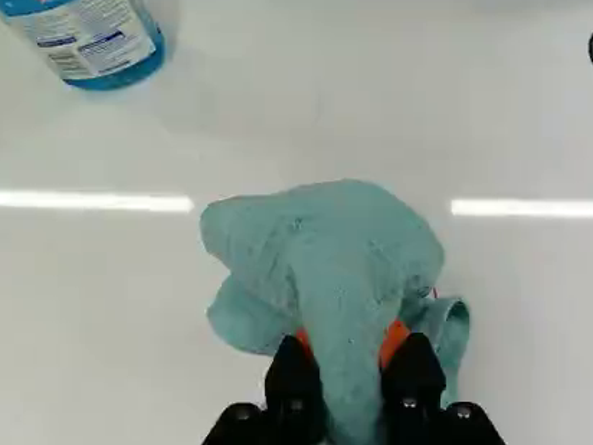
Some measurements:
Query: Looking at this photo, what's the depth of the spot at pixel column 487, row 285, in centimetres?
Result: about 29.4 cm
Query: Let me know whether the spot at pixel column 112, row 162 is farther from the camera than 90 cm.
Result: nope
Query: depth of the spot at pixel column 134, row 52
[centimetres]
Result: about 39.3 cm
Query: depth of the spot at pixel column 418, row 154
[centimetres]
Result: about 34.9 cm
Query: Looking at this photo, what's the depth of the spot at pixel column 503, row 45, in centimetres?
Result: about 37.8 cm
Query: Range to the spot at pixel column 88, row 221, in centimetres?
Result: about 37.5 cm
Query: Give the depth of the spot at pixel column 97, row 48 relative to the camera. [centimetres]
Result: about 37.4 cm
